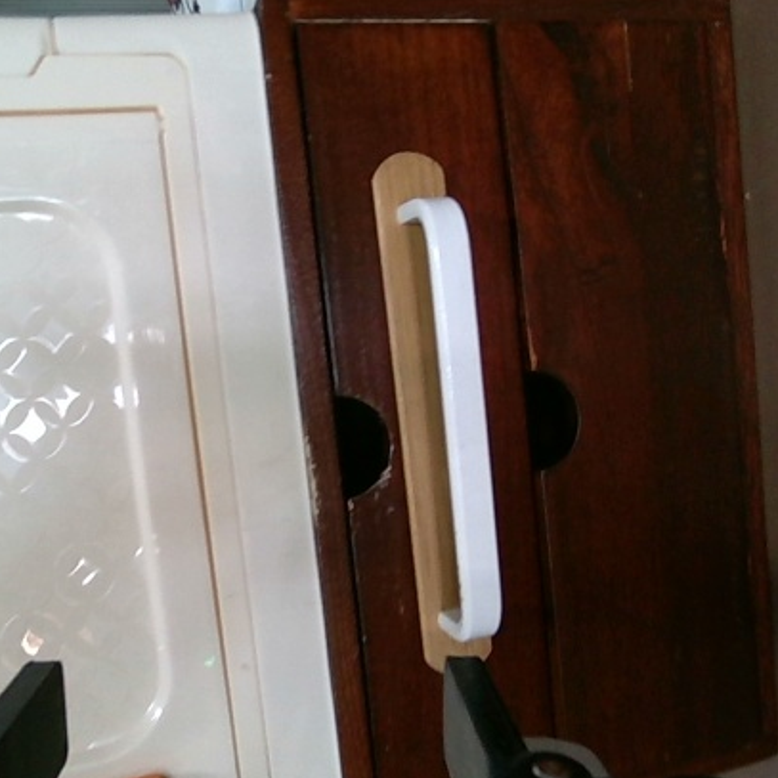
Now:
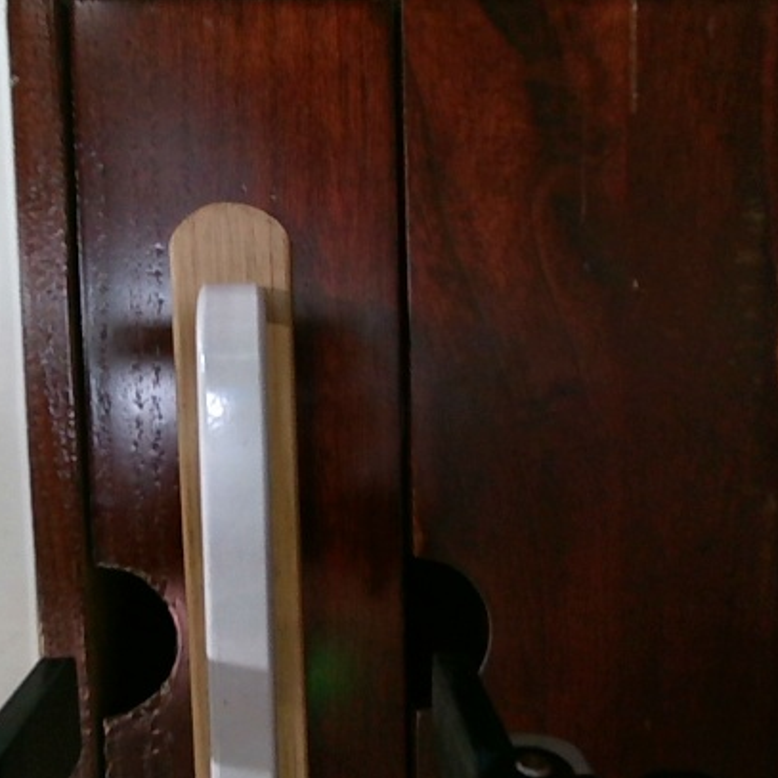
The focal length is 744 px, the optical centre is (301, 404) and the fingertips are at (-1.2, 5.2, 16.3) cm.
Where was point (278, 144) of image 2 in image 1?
[430, 115]
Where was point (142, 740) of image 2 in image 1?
[374, 511]
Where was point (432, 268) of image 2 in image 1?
[527, 190]
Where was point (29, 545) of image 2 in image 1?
[294, 385]
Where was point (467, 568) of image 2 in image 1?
[562, 376]
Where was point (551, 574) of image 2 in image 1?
[610, 376]
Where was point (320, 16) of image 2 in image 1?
[448, 34]
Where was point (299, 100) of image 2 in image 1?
[440, 87]
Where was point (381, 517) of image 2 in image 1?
[507, 348]
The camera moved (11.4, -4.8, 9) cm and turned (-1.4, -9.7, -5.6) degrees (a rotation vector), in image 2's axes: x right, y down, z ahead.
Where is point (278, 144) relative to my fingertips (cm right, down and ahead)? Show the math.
In image 1: (430, 115)
Lens distortion: small
With the camera's turn undone = (430, 115) rotated by (1.4, 9.7, 5.6) degrees = (598, 100)
Parallax in x = 598 - 278 = 320 px
Pixels from centre = 598 - 301 = 297 px
Depth = (focal length × move right - pixels from centre × move ahead) / parallax = (744 × 11.4 - 297 × 9) / 320 = (8481.6 - 2673) / 320 = 5808.6 / 320 = 18.2 cm
Right of the camera = (x - centre x) × depth / focal length = (278 - 301) × 18.2 / 744 = -0.6 cm
Down from the camera = (y - centre y) × depth / focal length = (144 - 404) × 18.2 / 744 = -6.4 cm
From the fingertips = (right, down, depth) - fingertips = (-0.6, -6.4, 18.2) - (-1.2, 5.2, 16.3) = (0.6, -11.6, 1.9) cm
Would the fingertips close on that exact spot? no
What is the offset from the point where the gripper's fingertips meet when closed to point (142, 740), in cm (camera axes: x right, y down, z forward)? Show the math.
In image 1: (374, 511)
Lens distortion: small
With the camera's turn undone = (374, 511) rotated by (1.4, 9.7, 5.6) degrees = (494, 509)
Parallax in x = 494 - 142 = 352 px
Pixels from centre = 494 - 301 = 193 px
Depth = (focal length × move right - pixels from centre × move ahead) / parallax = (744 × 11.4 - 193 × 9) / 352 = (8481.6 - 1737) / 352 = 6744.6 / 352 = 19.2 cm
Right of the camera = (x - centre x) × depth / focal length = (142 - 301) × 19.2 / 744 = -4.1 cm
Down from the camera = (y - centre y) × depth / focal length = (740 - 404) × 19.2 / 744 = 8.7 cm
From the fingertips = (right, down, depth) - fingertips = (-4.1, 8.7, 19.2) - (-1.2, 5.2, 16.3) = (-2.9, 3.5, 2.9) cm
Would the fingertips close on that exact spot? no
